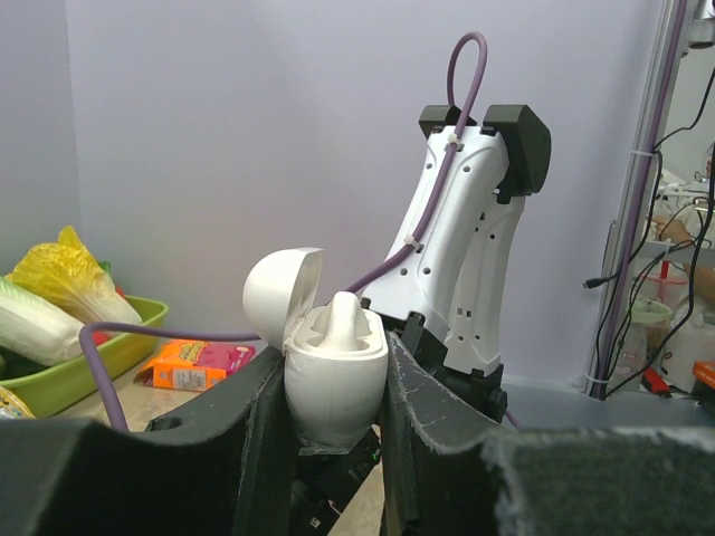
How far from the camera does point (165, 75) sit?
78.7 centimetres

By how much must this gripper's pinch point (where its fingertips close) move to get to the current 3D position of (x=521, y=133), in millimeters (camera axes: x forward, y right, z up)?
(215, 139, 140)

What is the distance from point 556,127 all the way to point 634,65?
0.457ft

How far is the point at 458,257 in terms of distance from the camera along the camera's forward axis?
357mm

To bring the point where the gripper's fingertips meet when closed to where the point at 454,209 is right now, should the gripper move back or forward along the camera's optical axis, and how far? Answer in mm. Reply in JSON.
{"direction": "forward", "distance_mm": 200}

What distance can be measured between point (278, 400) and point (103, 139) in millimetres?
931

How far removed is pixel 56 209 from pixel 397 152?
0.653m

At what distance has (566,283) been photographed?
751 mm

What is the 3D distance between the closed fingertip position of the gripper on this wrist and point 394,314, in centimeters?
18.2

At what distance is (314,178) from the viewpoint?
2.567ft

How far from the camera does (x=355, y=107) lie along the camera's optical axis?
29.34 inches

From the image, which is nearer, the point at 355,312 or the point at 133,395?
the point at 355,312

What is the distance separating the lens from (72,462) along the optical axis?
32mm

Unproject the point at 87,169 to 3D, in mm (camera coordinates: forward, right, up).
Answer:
(853, -549, 203)

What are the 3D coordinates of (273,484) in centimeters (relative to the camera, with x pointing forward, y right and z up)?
(8.8, -1.9, -4.3)

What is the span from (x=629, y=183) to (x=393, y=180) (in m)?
0.379

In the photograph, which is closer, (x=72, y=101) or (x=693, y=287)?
(x=693, y=287)

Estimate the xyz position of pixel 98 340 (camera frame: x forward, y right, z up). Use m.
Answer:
(0.644, -0.397, -0.102)

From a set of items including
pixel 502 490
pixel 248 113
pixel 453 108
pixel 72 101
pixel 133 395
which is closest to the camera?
pixel 502 490

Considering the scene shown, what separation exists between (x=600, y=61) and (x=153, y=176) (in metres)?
0.804

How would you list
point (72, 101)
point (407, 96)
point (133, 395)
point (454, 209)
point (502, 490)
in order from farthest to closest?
point (72, 101)
point (407, 96)
point (133, 395)
point (454, 209)
point (502, 490)

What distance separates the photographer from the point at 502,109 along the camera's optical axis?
0.361 meters

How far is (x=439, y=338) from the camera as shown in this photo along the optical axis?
13.25 inches

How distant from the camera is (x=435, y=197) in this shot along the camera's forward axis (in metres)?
0.353

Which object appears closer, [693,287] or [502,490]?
[502,490]

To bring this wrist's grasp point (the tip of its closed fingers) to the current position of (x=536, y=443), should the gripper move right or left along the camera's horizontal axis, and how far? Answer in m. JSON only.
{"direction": "right", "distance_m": 0.021}

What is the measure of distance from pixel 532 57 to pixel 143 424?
2.589 feet
